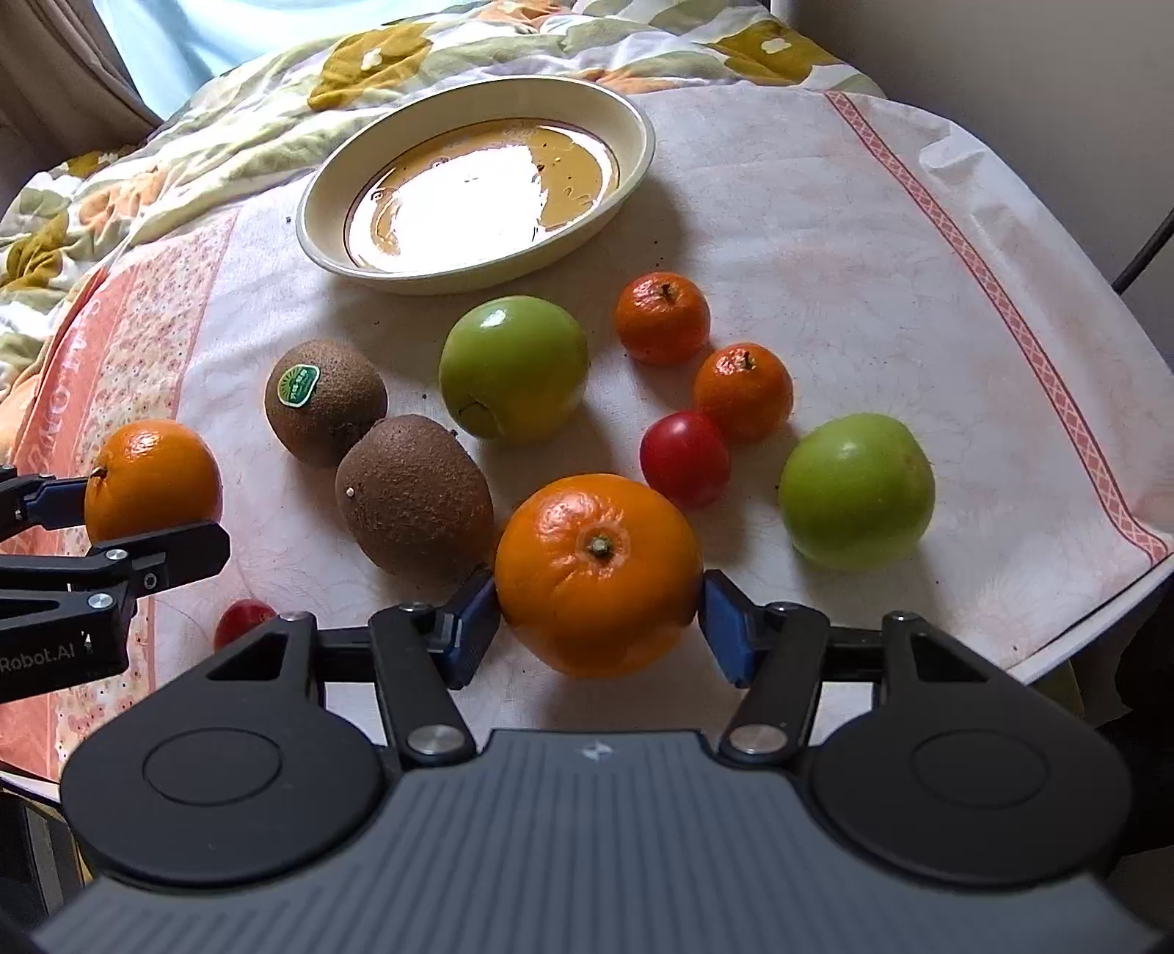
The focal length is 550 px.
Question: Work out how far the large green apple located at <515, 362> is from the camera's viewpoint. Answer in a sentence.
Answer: The large green apple located at <515, 362> has a depth from the camera of 17.8 cm.

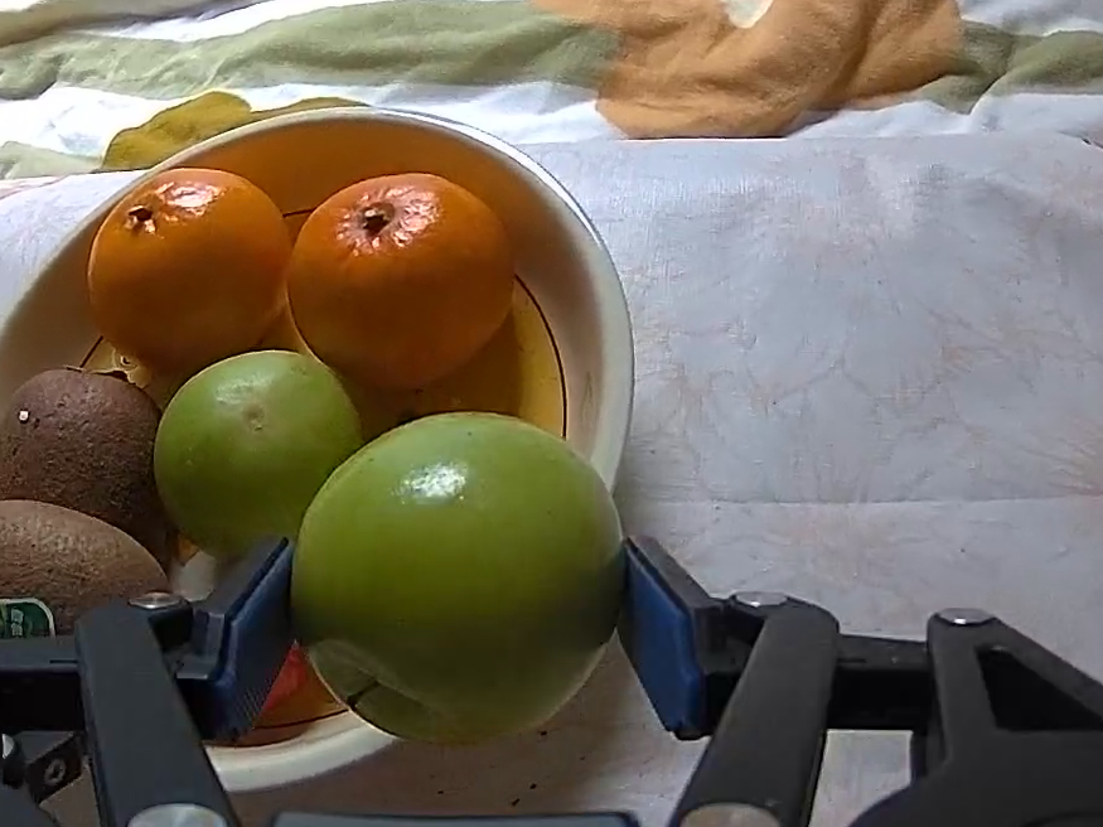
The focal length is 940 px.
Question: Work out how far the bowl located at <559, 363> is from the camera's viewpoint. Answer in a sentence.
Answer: The bowl located at <559, 363> has a depth from the camera of 24.3 cm.

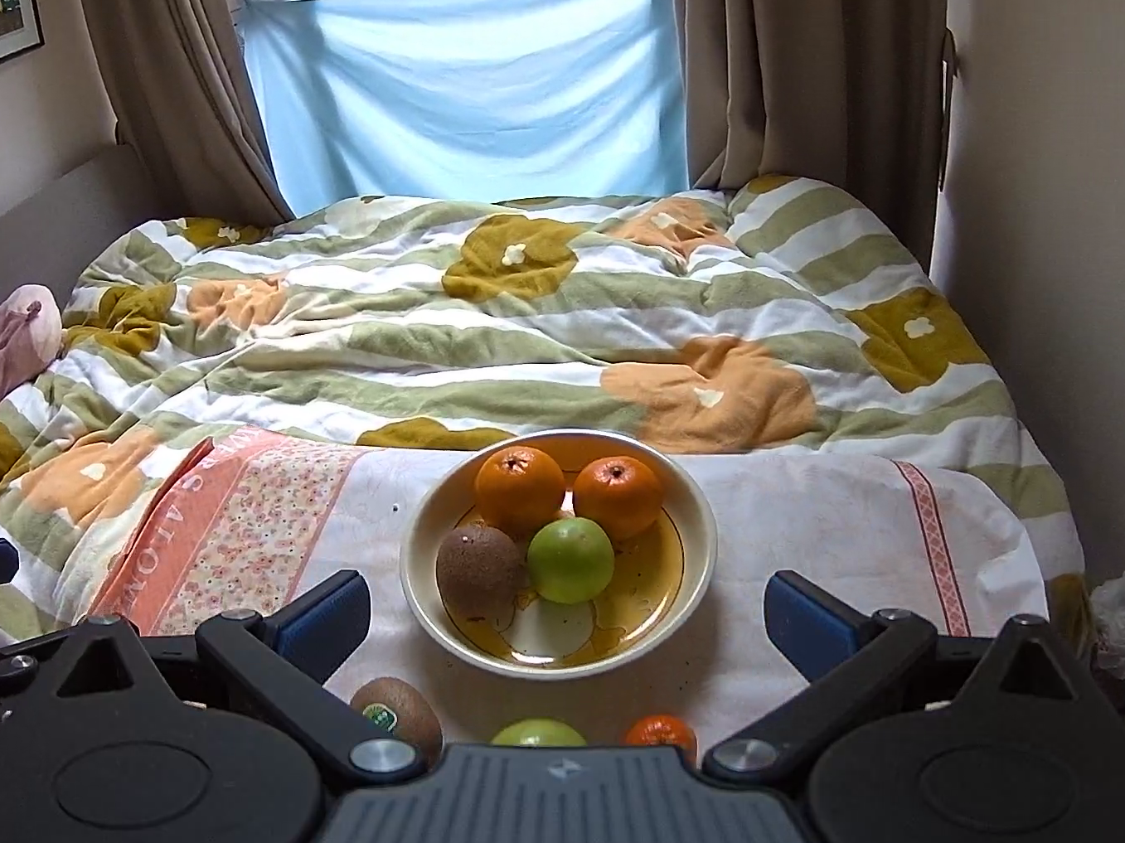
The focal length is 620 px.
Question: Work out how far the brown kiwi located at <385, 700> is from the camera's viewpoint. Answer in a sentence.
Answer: The brown kiwi located at <385, 700> has a depth from the camera of 30.3 cm.

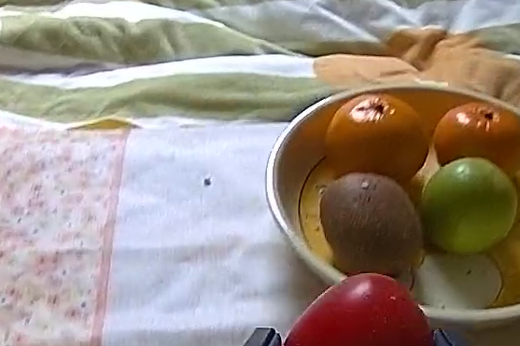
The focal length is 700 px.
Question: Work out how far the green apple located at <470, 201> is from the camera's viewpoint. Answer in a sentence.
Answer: The green apple located at <470, 201> has a depth from the camera of 37.3 cm.

